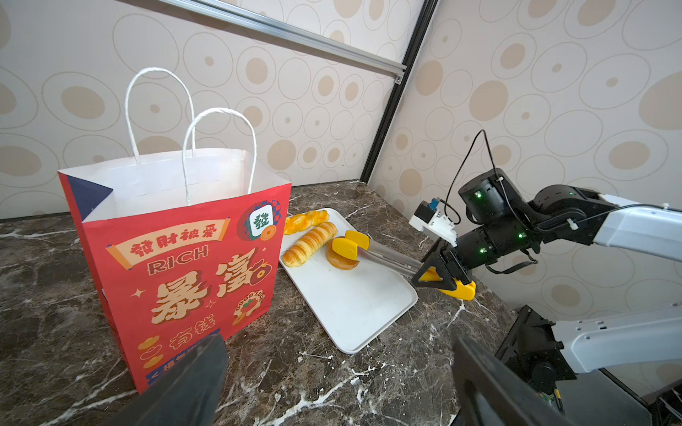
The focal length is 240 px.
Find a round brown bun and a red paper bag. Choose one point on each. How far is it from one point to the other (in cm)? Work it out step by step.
Round brown bun: pixel (339, 262), depth ≈ 60.9 cm
Red paper bag: pixel (178, 219), depth ≈ 22.2 cm
Gap in the image plane ≈ 18.9 cm
Depth gap = 60.9 - 22.2 = 38.7 cm
Straight-line distance = √(gap in the image plane² + depth gap²) = √(18.9² + 38.7²) = 43.1 cm
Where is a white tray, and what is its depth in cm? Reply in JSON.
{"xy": [358, 299], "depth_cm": 55.0}
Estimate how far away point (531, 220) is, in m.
0.36
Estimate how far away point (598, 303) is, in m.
0.60
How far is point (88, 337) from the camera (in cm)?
35.5
